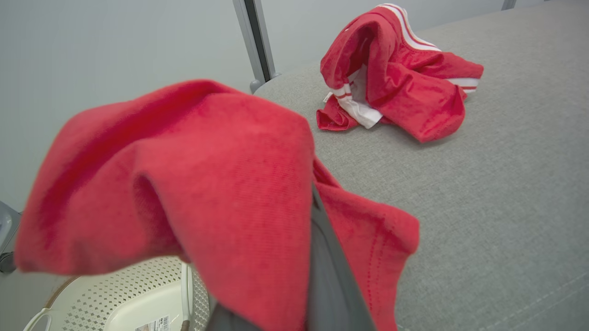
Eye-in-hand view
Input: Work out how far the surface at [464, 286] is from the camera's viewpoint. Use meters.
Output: 0.154 m
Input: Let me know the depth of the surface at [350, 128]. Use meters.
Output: 0.278 m
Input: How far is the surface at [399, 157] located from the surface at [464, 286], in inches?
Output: 4.8 in
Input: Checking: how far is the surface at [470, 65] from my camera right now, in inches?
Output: 9.7 in
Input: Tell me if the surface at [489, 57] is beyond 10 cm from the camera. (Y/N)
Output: Y
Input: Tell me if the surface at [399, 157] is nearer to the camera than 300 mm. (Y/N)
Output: Y
